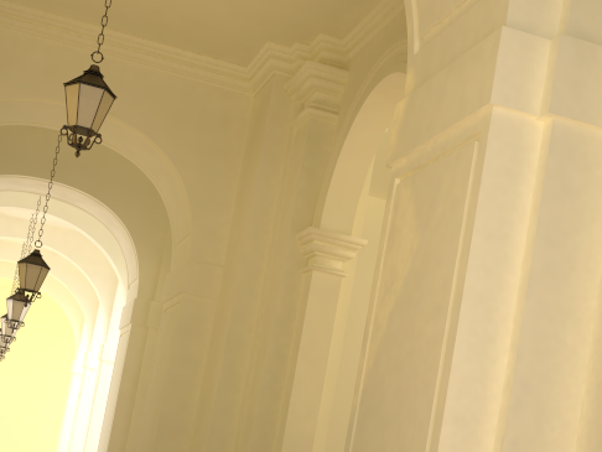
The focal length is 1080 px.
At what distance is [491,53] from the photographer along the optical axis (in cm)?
592

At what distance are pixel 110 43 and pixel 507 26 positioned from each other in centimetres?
888

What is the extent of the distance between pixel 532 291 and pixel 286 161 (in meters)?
7.87

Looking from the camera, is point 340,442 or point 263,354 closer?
point 263,354

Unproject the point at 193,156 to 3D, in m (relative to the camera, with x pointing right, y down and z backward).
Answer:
(-1.38, -0.88, -14.16)

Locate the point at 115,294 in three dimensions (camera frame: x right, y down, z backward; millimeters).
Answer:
(-4632, 1709, -27005)

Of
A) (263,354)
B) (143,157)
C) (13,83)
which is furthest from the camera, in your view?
(143,157)

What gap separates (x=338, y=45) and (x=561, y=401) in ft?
26.6

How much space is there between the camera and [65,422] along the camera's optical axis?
3351 cm

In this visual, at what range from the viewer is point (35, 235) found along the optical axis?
26.8m

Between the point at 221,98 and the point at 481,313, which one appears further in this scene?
the point at 221,98

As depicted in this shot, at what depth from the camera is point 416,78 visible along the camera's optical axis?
7071 mm

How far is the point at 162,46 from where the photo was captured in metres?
14.1

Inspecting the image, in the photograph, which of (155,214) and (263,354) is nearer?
(263,354)

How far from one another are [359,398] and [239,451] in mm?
5984

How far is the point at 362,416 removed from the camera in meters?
6.54

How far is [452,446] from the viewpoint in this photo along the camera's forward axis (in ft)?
17.8

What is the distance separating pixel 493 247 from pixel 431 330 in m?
0.56

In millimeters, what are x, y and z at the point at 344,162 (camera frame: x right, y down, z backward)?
(480, -676, -12113)

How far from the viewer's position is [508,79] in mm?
5827

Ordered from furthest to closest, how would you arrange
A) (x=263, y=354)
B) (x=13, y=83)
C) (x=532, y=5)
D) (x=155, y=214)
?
(x=155, y=214)
(x=13, y=83)
(x=263, y=354)
(x=532, y=5)

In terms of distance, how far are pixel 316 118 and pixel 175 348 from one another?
340 cm

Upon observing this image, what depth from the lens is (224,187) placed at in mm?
14207
